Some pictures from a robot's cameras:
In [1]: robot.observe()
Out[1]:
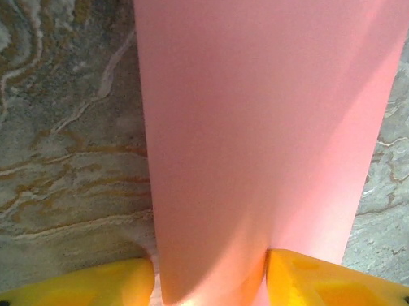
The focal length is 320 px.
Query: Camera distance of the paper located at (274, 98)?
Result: Approximately 8.0 cm.
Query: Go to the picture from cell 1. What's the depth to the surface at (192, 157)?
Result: Approximately 7.7 cm.
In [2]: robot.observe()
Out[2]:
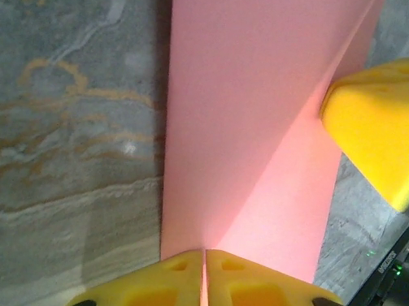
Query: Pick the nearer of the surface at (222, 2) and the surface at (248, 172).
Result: The surface at (222, 2).
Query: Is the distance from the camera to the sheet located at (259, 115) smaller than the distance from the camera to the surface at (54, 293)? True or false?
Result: False.
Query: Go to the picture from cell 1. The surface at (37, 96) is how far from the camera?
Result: Approximately 5.7 cm.
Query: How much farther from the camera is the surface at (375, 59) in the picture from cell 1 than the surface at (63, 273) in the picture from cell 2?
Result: 3.2 cm.
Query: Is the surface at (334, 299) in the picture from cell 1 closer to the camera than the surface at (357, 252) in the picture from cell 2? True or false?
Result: True.
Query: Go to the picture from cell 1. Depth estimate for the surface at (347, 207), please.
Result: Approximately 12.8 cm.
